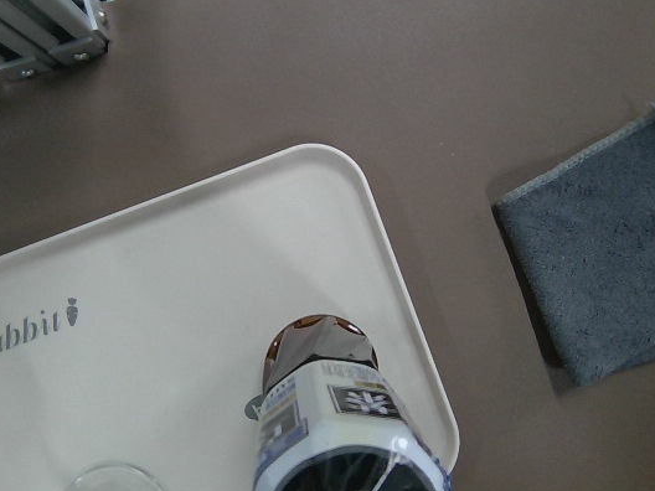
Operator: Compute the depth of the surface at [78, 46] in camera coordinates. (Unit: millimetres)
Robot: 317
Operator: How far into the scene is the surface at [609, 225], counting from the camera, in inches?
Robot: 13.4
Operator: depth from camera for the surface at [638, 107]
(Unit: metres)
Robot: 0.351
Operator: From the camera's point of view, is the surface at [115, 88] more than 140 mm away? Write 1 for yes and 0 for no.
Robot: 1
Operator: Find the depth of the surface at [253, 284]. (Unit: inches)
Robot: 13.5
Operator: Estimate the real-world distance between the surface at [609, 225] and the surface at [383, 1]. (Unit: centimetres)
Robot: 18.7
